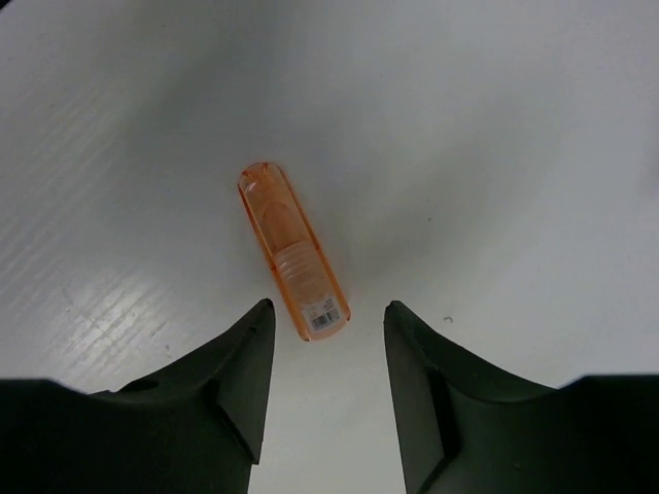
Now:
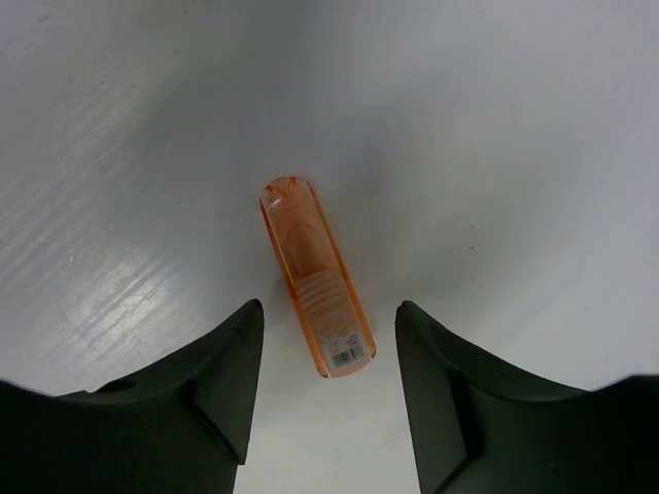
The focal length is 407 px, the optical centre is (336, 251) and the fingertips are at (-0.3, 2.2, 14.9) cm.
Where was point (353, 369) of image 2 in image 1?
[331, 332]
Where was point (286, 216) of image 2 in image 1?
[262, 197]
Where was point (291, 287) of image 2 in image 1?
[270, 259]
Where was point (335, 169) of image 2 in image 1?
[301, 155]
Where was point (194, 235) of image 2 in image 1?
[182, 218]
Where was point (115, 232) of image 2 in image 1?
[112, 219]
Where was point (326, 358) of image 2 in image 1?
[306, 323]
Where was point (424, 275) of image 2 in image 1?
[387, 246]
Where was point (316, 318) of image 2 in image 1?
[295, 286]
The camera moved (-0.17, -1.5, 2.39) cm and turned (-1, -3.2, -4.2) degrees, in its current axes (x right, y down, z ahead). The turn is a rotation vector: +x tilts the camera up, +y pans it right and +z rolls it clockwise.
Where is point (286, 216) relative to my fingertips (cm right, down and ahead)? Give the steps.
In image 1: (262, 197)
Lens distortion: small
Without the rotation = (262, 197) rotated by (1, 3.2, 4.2) degrees = (289, 186)
Parallax in y = 186 - 216 = -30 px
Pixels from centre = 186 - 251 = -65 px
Depth = (focal length · move down - pixels from centre · move ahead) / parallax = (407 · (-1.5) - (-65) · 2.39) / (-30) = (-610.5 - (-155.35)) / (-30) = -455.15 / (-30) = 15.2 cm
Right of the camera = (x - centre x) · depth / focal length = (286 - 336) · 15.2 / 407 = -1.9 cm
Down from the camera = (y - centre y) · depth / focal length = (216 - 251) · 15.2 / 407 = -1.3 cm
Offset = (right, down, depth) - fingertips = (-1.9, -1.3, 15.2) - (-0.3, 2.2, 14.9) = (-1.6, -3.5, 0.3) cm
If I closed now, would that point be between the fingertips? no
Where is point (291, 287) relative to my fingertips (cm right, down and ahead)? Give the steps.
In image 1: (270, 259)
Lens distortion: small
Without the rotation = (270, 259) rotated by (1, 3.2, 4.2) degrees = (293, 248)
Parallax in y = 248 - 287 = -39 px
Pixels from centre = 248 - 251 = -3 px
Depth = (focal length · move down - pixels from centre · move ahead) / parallax = (407 · (-1.5) - (-3) · 2.39) / (-39) = (-610.5 - (-7.17)) / (-39) = -603.33 / (-39) = 15.5 cm
Right of the camera = (x - centre x) · depth / focal length = (291 - 336) · 15.5 / 407 = -1.7 cm
Down from the camera = (y - centre y) · depth / focal length = (287 - 251) · 15.5 / 407 = 1.4 cm
Offset = (right, down, depth) - fingertips = (-1.7, 1.4, 15.5) - (-0.3, 2.2, 14.9) = (-1.4, -0.8, 0.6) cm
If I closed now, would that point be between the fingertips? maybe
